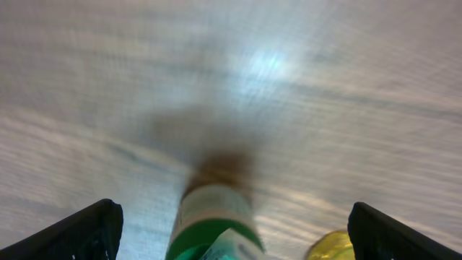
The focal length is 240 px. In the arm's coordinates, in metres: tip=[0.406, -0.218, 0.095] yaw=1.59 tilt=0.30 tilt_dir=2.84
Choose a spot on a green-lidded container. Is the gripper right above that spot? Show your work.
Green-lidded container: at (215, 211)
Going straight down, the gripper lands at: (218, 147)
Error right in the picture ≈ -0.005 m
Error up in the picture ≈ -0.031 m
Picture right, in the arm's axes = (cos(yaw), sin(yaw)) = (cos(1.59), sin(1.59)) = (-0.019, 1.000)
Picture up, in the arm's axes = (-sin(yaw), cos(yaw)) = (-1.000, -0.019)
Move = error right × picture right + error up × picture up = -0.005 × (-0.019, 1.000) + (-0.031) × (-1.000, -0.019) = (0.031, -0.004) m
Target = tip + move = (0.406, -0.218) + (0.031, -0.004) = (0.437, -0.222) m
Length of the move = √(0.031² + (-0.004)²) = 0.031 m
Lined up (within 0.02 m)? 0.031 ≥ 0.02, so no
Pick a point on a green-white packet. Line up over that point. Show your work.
Green-white packet: at (234, 246)
Going straight down, the gripper lands at: (218, 147)
Error right in the picture ≈ 0.004 m
Error up in the picture ≈ -0.028 m
Picture right, in the arm's axes = (cos(yaw), sin(yaw)) = (cos(1.59), sin(1.59)) = (-0.019, 1.000)
Picture up, in the arm's axes = (-sin(yaw), cos(yaw)) = (-1.000, -0.019)
Move = error right × picture right + error up × picture up = 0.004 × (-0.019, 1.000) + (-0.028) × (-1.000, -0.019) = (0.028, 0.005) m
Target = tip + move = (0.406, -0.218) + (0.028, 0.005) = (0.434, -0.213) m
Length of the move = √(0.028² + 0.005²) = 0.028 m
Lined up already (within 0.02 m)? 0.028 ≥ 0.02, so no
